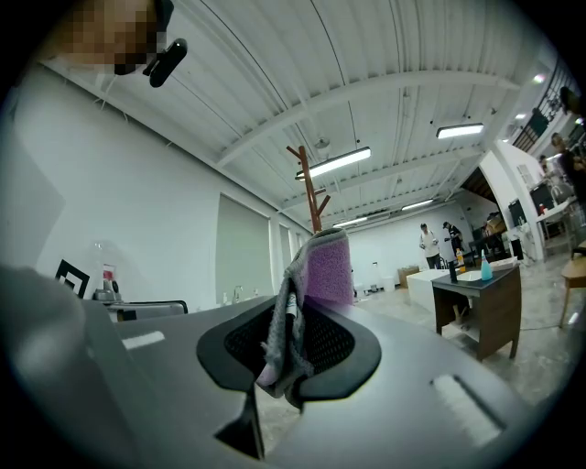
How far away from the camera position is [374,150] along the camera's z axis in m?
1.99

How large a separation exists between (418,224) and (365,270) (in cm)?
235.4

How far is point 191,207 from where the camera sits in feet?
4.84

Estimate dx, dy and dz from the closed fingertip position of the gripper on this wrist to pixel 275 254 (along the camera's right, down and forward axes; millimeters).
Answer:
(-396, 494, 2816)

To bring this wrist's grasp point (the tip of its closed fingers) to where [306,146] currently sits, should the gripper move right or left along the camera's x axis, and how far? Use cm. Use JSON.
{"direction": "right", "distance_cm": 19.4}

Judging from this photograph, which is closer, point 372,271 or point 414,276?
point 414,276

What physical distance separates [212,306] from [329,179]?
2886mm

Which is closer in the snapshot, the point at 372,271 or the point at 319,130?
the point at 319,130

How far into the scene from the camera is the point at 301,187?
9.424 ft

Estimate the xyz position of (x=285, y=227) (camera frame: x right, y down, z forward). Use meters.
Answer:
(-0.243, -0.036, 3.860)

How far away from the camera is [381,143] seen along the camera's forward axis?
1.83 meters

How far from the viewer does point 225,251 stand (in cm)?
181.9

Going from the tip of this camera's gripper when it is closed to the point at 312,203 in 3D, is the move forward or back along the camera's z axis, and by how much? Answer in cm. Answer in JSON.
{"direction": "forward", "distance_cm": 44.1}

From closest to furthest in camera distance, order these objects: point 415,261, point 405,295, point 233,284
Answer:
point 233,284, point 405,295, point 415,261

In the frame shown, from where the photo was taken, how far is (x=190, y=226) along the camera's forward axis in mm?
1417

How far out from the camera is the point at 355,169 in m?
2.44

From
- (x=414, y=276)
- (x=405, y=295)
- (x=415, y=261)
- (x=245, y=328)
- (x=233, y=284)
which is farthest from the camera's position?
(x=415, y=261)

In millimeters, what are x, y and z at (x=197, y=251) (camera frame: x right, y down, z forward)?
(-1135, 266, 1417)

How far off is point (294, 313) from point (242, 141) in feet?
6.54

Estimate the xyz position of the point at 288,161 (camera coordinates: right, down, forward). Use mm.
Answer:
(-82, -1120, 2159)

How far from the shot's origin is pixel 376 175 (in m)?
2.49

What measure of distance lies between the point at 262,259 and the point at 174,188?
1802mm

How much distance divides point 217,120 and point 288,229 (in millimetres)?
3090

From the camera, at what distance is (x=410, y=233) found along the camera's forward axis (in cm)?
366.9

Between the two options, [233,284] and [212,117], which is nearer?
[212,117]

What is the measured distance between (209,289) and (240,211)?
1395 millimetres

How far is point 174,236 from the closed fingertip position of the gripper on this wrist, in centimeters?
169.7
